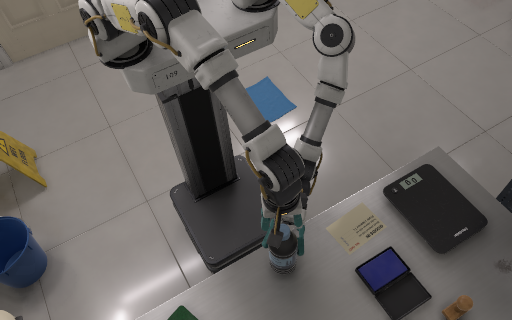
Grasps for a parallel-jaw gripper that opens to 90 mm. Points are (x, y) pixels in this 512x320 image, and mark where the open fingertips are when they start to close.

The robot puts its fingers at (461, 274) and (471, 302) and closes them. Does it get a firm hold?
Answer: No

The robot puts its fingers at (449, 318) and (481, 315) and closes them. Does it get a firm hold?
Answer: No

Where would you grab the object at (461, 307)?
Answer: [[452, 295], [471, 315]]

